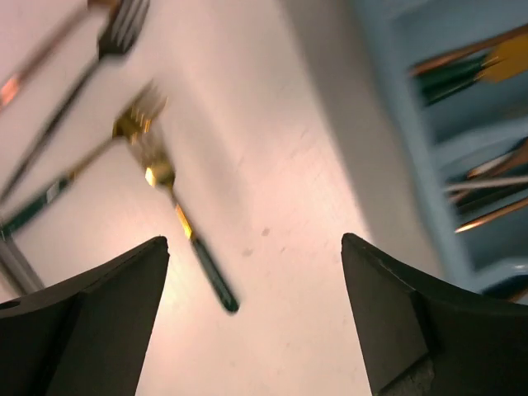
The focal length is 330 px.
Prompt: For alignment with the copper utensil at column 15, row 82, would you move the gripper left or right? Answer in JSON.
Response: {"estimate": "left"}

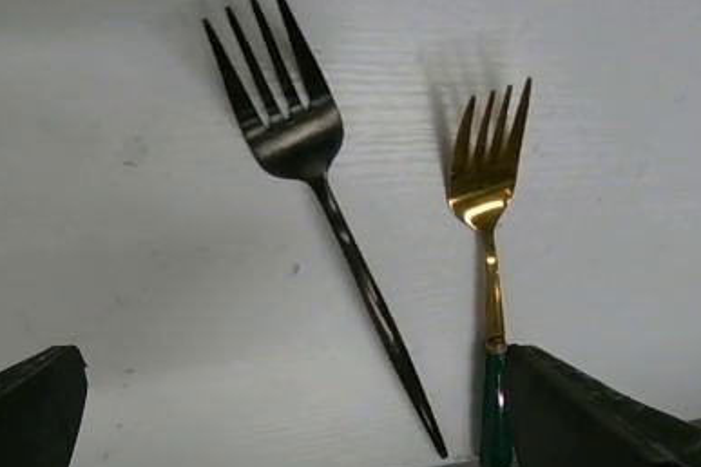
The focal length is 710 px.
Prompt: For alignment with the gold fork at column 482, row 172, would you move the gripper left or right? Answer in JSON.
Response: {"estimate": "right"}

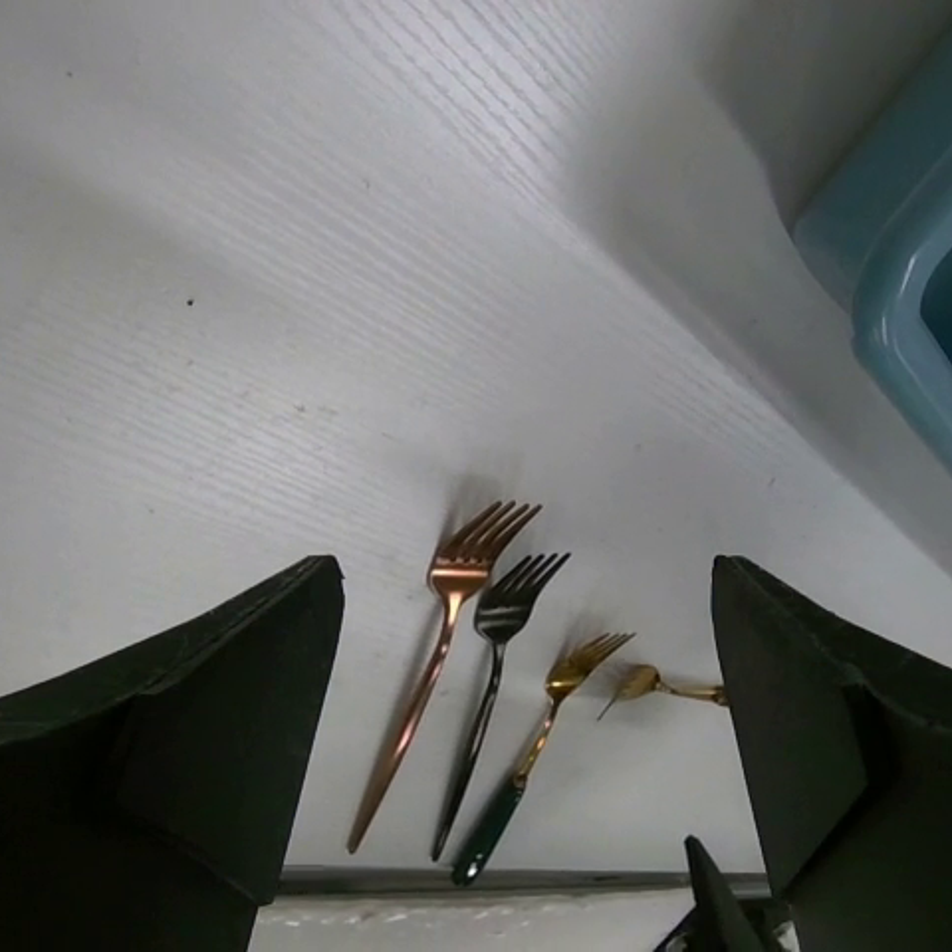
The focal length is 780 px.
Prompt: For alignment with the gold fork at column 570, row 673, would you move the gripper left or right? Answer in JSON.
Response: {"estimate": "right"}

